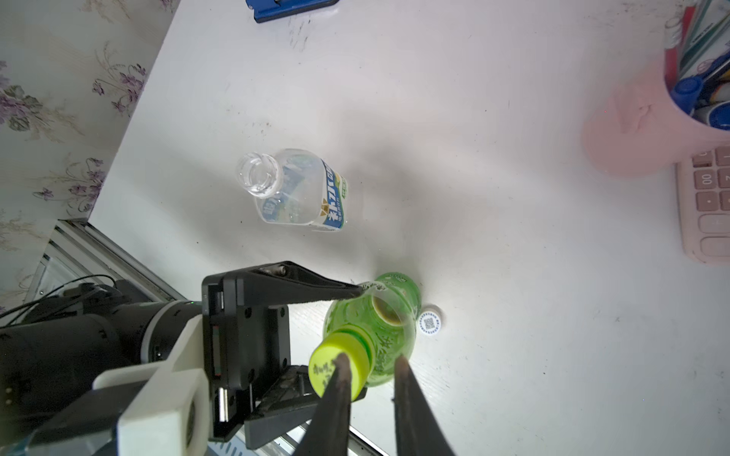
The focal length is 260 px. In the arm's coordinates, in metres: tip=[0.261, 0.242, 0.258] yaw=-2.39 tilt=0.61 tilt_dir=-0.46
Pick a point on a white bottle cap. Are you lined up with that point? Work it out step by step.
White bottle cap: at (430, 323)
Spot straight below the gripper: (413, 292)
Error right in the picture ≈ 0.019 m
Error up in the picture ≈ -0.040 m
Picture right, in the arm's axes = (cos(yaw), sin(yaw)) = (cos(-2.39), sin(-2.39)) = (-0.731, -0.683)
Picture up, in the arm's axes = (-sin(yaw), cos(yaw)) = (0.683, -0.731)
Move = error right × picture right + error up × picture up = 0.019 × (-0.731, -0.683) + (-0.040) × (0.683, -0.731) = (-0.041, 0.016) m
Target = tip + move = (0.261, 0.242) + (-0.041, 0.016) = (0.220, 0.258) m
Length of the move = √((-0.041)² + 0.016²) = 0.044 m
Lined up (within 0.02 m)? 0.044 ≥ 0.02, so no
